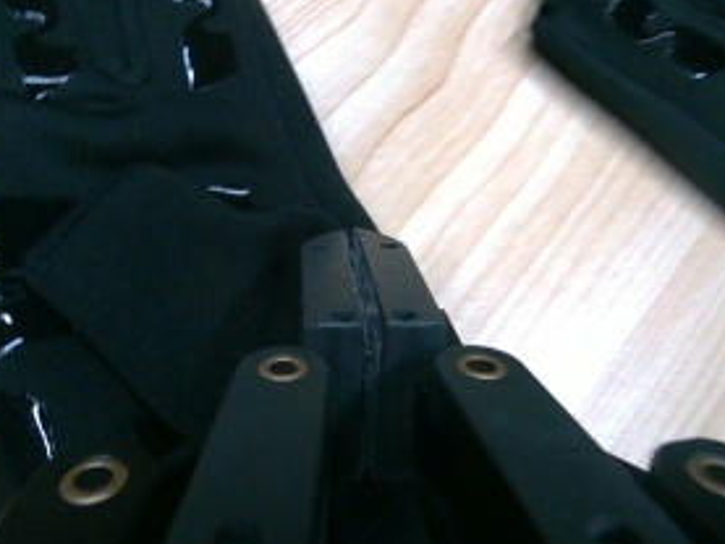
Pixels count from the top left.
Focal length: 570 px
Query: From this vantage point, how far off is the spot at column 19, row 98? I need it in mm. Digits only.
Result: 105
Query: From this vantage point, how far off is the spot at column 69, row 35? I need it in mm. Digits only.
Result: 114
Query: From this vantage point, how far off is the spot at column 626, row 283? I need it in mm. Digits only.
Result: 134
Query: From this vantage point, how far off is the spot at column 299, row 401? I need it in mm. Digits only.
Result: 69
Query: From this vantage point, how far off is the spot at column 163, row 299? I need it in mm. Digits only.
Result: 100
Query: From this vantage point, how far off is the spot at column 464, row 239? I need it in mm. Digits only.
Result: 129
